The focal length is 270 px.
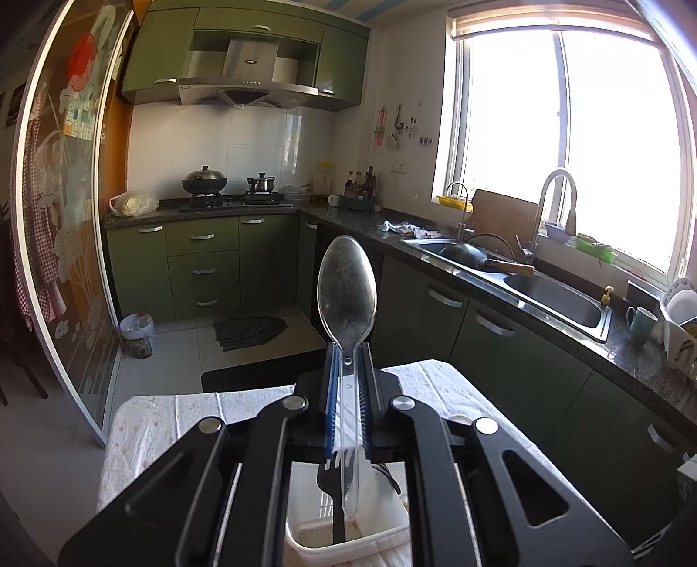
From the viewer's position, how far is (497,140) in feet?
3.717

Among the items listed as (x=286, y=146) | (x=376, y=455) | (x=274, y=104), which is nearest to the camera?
(x=376, y=455)

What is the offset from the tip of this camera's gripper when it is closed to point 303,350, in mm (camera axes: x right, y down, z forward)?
(-264, 371, 1496)

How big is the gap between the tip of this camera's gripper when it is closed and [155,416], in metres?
0.346

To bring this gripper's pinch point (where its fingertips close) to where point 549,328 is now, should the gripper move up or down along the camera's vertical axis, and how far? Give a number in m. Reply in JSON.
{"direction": "down", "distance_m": 0.065}

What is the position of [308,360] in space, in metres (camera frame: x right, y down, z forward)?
(-0.227, 0.449, 1.551)

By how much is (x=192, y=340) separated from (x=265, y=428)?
5.919ft

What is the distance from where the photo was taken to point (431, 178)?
4.744 feet

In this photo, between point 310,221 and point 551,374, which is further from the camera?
point 310,221

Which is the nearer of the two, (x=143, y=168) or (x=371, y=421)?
(x=371, y=421)

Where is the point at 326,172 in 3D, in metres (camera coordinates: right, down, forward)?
(-0.171, -0.985, 2.181)

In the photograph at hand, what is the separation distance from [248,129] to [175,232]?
3.452 ft

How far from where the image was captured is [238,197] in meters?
1.814

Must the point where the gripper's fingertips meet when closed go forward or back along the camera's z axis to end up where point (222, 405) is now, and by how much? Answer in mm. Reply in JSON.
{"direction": "forward", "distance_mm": 202}

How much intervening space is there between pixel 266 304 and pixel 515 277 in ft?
5.246

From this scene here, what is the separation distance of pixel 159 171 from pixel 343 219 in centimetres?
149.4

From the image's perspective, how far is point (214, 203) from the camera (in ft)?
5.120

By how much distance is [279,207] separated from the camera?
1633mm

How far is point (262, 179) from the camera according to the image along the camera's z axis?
5.644ft

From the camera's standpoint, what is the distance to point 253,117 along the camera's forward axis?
175.3 cm

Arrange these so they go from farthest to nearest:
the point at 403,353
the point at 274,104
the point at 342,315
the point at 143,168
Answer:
1. the point at 274,104
2. the point at 143,168
3. the point at 403,353
4. the point at 342,315

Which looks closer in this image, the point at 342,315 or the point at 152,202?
the point at 342,315

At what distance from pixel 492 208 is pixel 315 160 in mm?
1618

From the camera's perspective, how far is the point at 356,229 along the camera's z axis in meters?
1.182

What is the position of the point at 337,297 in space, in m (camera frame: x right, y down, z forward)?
(-0.004, 0.006, 0.129)

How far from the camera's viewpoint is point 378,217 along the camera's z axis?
1603 millimetres

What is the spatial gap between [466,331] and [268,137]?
2.035 meters
